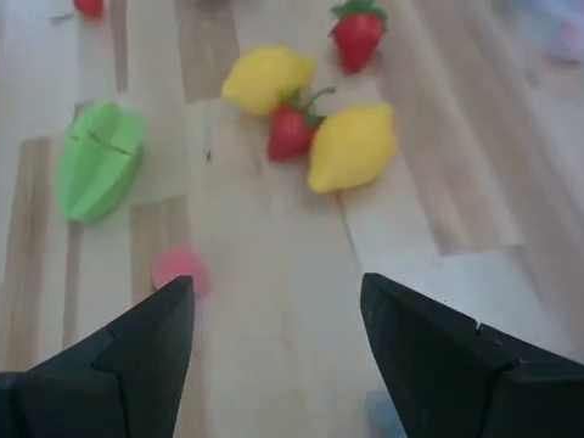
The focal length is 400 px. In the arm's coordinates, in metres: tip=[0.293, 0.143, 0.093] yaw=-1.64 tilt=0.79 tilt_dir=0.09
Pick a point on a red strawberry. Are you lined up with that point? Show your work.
Red strawberry: at (359, 28)
Where the gripper would land, going straight down: (293, 341)
Gap right in the picture ≈ 0.053 m
Gap up in the picture ≈ 0.193 m
Picture right, in the arm's axes = (cos(yaw), sin(yaw)) = (cos(-1.64), sin(-1.64)) = (-0.069, -0.998)
Picture up, in the arm's axes = (-sin(yaw), cos(yaw)) = (0.998, -0.069)
Move = gap right · picture right + gap up · picture up = 0.053 · (-0.069, -0.998) + 0.193 · (0.998, -0.069) = (0.189, -0.066) m
Goal = tip + move = (0.293, 0.143) + (0.189, -0.066) = (0.482, 0.077) m
Distance to move = √(0.189² + (-0.066)²) = 0.200 m
Lined up (within 0.02 m)? 0.200 ≥ 0.02, so no
